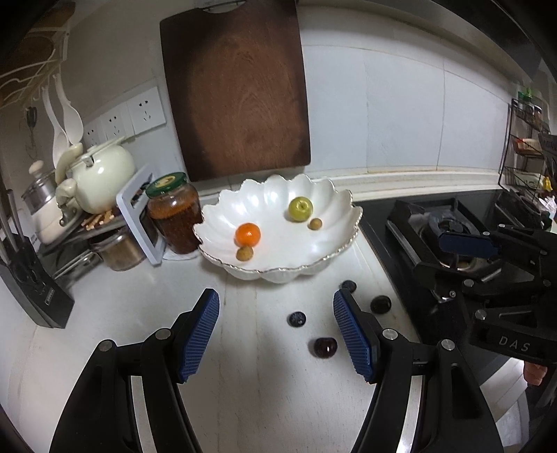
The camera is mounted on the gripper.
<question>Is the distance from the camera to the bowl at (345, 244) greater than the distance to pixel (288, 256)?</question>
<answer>No.</answer>
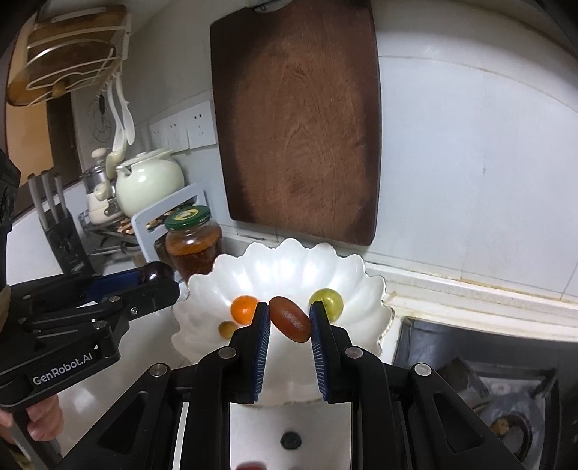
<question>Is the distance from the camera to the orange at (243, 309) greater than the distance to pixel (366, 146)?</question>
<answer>Yes.</answer>
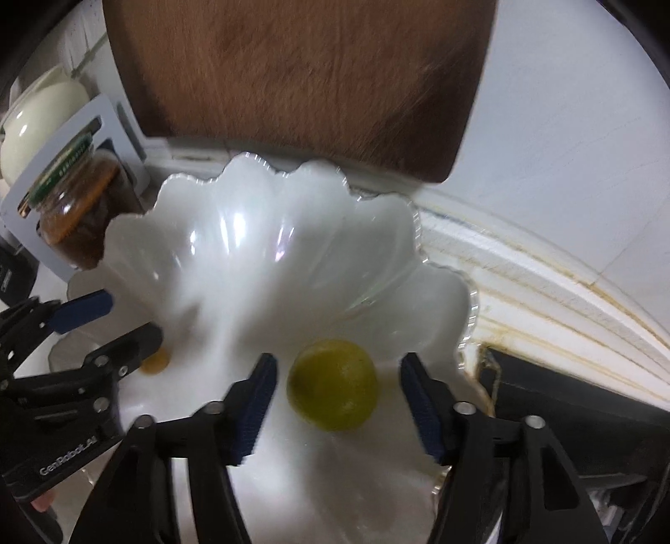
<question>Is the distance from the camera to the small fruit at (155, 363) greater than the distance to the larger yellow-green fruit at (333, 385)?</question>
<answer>Yes.</answer>
